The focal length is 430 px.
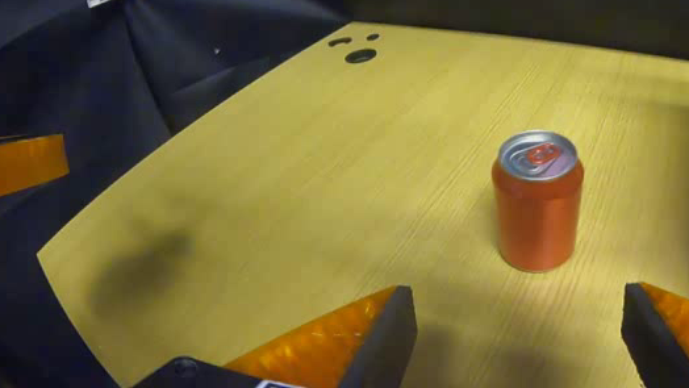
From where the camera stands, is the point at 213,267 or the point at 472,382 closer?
the point at 472,382

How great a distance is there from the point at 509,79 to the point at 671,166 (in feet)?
0.867

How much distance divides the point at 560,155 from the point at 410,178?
0.205 m

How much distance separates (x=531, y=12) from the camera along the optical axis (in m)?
0.510

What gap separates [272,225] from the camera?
1.487 ft

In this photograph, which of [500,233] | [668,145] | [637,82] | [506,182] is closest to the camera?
[506,182]

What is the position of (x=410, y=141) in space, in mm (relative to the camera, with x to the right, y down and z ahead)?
(77, -69, 481)

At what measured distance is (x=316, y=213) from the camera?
443 mm

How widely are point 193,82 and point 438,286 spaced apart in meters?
0.810

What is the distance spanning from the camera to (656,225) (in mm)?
286

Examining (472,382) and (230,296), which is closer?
(472,382)

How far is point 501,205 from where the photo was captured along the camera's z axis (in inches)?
10.74

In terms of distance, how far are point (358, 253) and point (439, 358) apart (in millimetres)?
135

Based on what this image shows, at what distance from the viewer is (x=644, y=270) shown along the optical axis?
10.44 inches

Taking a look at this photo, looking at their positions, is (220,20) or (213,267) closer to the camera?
(213,267)

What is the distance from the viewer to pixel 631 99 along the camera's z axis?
1.333ft

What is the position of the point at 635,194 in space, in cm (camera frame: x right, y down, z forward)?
(26.1, 0.9, 31.7)

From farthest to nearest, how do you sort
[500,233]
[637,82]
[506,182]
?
[637,82] → [500,233] → [506,182]

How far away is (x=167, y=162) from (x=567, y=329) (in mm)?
595

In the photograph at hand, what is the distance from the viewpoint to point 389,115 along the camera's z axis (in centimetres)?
53.3

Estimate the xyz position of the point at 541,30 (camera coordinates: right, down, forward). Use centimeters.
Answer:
(28.4, -27.8, 53.3)

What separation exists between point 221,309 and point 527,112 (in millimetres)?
422

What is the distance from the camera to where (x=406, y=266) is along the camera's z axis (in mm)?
359
